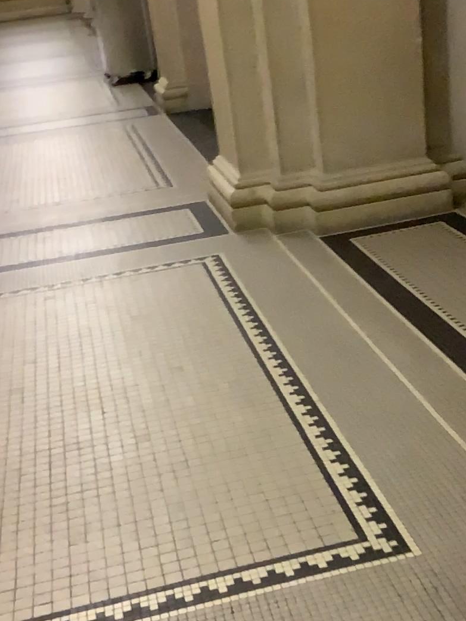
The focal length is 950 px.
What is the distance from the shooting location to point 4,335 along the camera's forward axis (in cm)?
401

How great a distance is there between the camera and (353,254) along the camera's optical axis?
440 cm

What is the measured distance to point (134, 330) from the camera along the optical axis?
386 cm

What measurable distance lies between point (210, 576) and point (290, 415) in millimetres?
835

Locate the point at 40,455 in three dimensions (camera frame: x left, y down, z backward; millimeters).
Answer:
(586, 444, -2924)

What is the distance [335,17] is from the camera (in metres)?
4.56

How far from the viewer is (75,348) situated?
3.76 metres

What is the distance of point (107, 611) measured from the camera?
7.01 feet

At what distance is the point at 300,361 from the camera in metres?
3.33

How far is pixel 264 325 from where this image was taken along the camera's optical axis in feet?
12.1

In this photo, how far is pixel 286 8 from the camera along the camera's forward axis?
4679 millimetres

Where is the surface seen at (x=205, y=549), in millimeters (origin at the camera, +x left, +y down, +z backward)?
(68, 588, -2318)

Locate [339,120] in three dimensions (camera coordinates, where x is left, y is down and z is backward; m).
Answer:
(-0.53, -0.93, -4.76)
